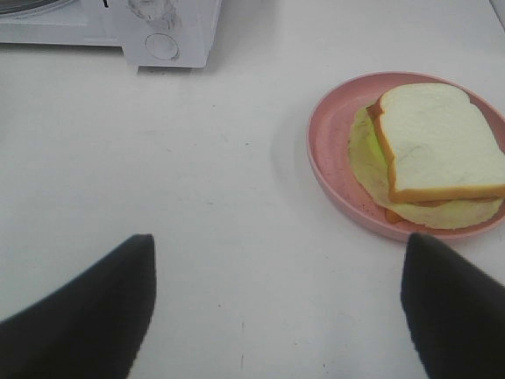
Query: Moving forward 80 centimeters along where it's aimed, does the hand stay short of the salmon-pink round plate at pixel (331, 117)?
(a) No
(b) Yes
Result: (a)
Query: Which way is the sandwich from the gripper, left or right?
(a) right
(b) left
Result: (a)
Query: If I wanted my jaws lined up with the salmon-pink round plate, how far would I slide sideways?
(a) right: 6.3 centimeters
(b) left: 6.3 centimeters
Result: (a)
Query: If the end effector travels 10 centimeters straight along where it's pointed, does it stop short of the sandwich?
(a) No
(b) Yes
Result: (b)
